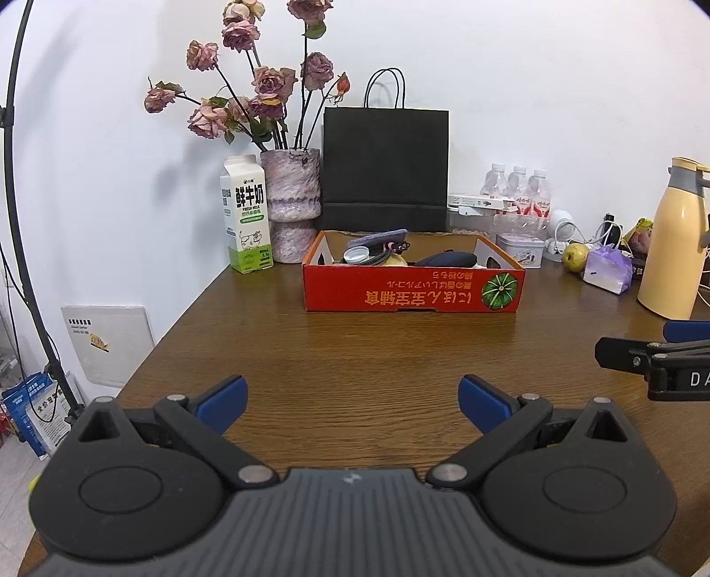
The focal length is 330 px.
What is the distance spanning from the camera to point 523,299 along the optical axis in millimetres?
515

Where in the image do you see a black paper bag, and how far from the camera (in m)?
[385,167], 0.622 m

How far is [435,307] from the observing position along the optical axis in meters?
0.471

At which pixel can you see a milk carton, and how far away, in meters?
[245,215], 0.604 meters

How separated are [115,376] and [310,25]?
120.4 cm

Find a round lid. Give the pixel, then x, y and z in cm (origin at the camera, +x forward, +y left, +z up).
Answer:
(356, 254), at (53.4, -0.5, 6.7)

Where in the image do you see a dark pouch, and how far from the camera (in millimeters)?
[446, 258], 480 millimeters

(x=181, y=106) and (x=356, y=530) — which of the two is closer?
(x=356, y=530)

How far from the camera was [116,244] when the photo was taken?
0.776 m

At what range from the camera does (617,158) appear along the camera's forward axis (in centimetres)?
68.5

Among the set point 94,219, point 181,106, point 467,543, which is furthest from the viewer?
point 94,219

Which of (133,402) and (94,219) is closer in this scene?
(133,402)

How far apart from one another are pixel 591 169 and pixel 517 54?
0.378 meters

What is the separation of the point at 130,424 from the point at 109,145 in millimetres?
968

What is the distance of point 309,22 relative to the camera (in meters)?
0.390

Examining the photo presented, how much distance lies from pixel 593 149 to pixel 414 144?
576 mm

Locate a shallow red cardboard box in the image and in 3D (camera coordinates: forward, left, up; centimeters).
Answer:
[413,291], at (46.1, -8.5, 0.6)

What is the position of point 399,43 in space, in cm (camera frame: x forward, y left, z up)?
(60.2, -10.8, 58.7)

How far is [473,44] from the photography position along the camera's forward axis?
594 millimetres

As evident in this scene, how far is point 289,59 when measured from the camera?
0.616 metres

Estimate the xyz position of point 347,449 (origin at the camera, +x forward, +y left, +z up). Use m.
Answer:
(0.249, 0.005, -0.125)

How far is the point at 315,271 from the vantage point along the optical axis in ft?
1.486

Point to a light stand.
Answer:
(17, 250)
